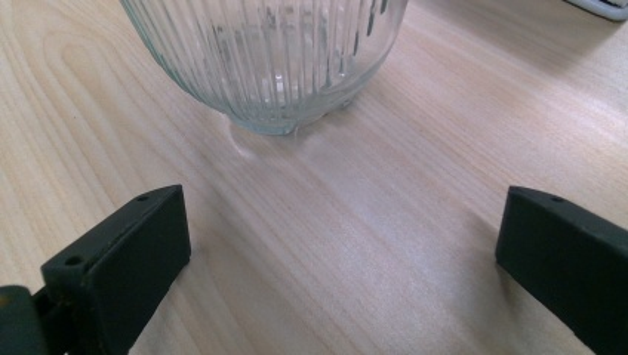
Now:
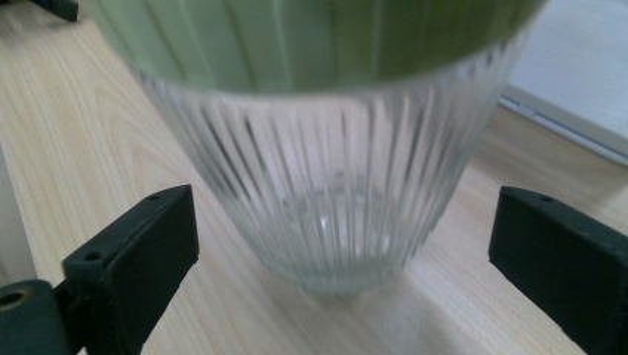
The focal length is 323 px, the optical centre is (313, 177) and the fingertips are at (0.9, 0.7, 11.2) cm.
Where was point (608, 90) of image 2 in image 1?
out of view
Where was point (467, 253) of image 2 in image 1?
[431, 100]
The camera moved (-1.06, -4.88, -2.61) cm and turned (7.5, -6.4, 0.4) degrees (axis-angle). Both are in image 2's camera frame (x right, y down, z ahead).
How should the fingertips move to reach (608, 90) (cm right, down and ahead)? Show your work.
Same point in image 1: out of view, so can't triangulate
Depth ≈ 17.3 cm
Right of the camera = (x - centre x) × depth / focal length = (608 - 313) × 17.3 / 323 = 15.8 cm
Down from the camera = (y - centre y) × depth / focal length = (90 - 177) × 17.3 / 323 = -4.7 cm
From the fingertips = (right, down, depth) - fingertips = (15.8, -4.7, 17.3) - (0.9, 0.7, 11.2) = (14.9, -5.4, 6.1) cm
Between the fingers? no
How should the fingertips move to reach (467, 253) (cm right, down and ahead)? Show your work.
Same point in image 1: (431, 100)
Lens distortion: small
Without the rotation = (431, 100) rotated by (-7.5, 6.4, -0.4) degrees = (470, 140)
Parallax in y = 140 - 253 = -113 px
Pixels from centre = 140 - 177 = -37 px
Depth = (focal length × move down - pixels from centre × move ahead) / parallax = (323 × (-4.88) - (-37) × (-2.61)) / (-113) = (-1576.24 - 96.57) / (-113) = -1672.81 / (-113) = 14.8 cm
Right of the camera = (x - centre x) × depth / focal length = (467 - 313) × 14.8 / 323 = 7.1 cm
Down from the camera = (y - centre y) × depth / focal length = (253 - 177) × 14.8 / 323 = 3.5 cm
From the fingertips = (right, down, depth) - fingertips = (7.1, 3.5, 14.8) - (0.9, 0.7, 11.2) = (6.2, 2.8, 3.6) cm
Between the fingers? no
